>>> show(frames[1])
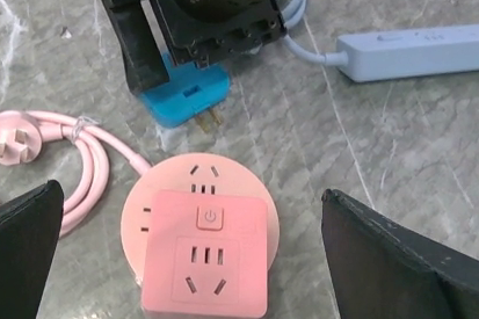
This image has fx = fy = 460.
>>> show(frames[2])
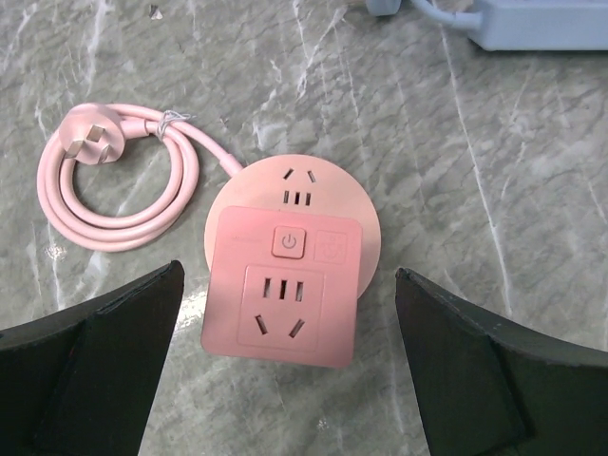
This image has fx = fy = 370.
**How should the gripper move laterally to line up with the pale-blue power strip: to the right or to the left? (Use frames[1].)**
right

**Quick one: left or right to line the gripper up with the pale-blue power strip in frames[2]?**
right

